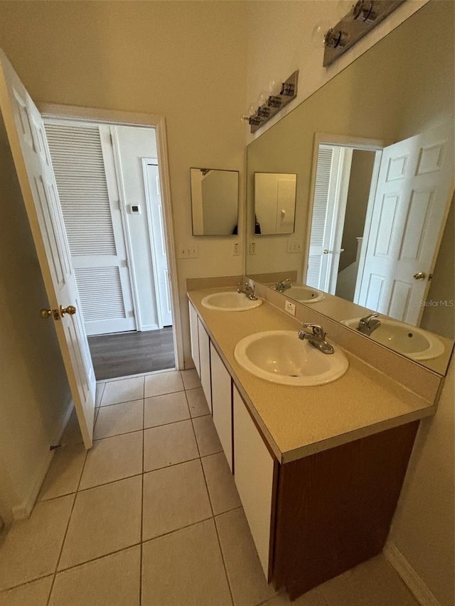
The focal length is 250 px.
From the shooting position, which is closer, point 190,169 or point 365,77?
point 365,77

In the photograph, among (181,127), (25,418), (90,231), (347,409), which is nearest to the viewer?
(347,409)

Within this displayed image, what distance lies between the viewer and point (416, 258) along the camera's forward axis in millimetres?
803

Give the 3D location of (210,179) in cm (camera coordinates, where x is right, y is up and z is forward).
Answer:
(-13, 95, 189)

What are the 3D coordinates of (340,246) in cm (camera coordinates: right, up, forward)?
(54, 27, 118)

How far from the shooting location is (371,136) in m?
0.92

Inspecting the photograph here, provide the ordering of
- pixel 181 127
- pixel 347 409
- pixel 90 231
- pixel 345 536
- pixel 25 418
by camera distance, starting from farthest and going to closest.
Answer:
pixel 90 231 > pixel 181 127 > pixel 25 418 > pixel 345 536 > pixel 347 409

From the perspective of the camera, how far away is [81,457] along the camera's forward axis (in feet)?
4.80

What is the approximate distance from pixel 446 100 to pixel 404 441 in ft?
3.33

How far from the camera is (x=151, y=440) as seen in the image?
1.57m

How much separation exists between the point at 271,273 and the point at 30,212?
138cm

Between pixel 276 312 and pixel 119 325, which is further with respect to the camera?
pixel 119 325

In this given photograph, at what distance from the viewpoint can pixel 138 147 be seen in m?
2.69

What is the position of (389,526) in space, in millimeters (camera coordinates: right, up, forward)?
(639, -882, 971)

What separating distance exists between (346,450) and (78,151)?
3.28m

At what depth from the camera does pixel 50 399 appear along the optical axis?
5.16 feet

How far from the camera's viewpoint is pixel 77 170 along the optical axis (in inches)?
101

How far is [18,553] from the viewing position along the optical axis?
3.41 ft

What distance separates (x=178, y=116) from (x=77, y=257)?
192 cm

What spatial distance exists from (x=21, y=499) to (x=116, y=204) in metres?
2.61

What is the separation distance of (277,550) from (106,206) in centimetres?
311

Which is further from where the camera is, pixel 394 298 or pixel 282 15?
pixel 282 15

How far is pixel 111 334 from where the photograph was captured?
3.14m
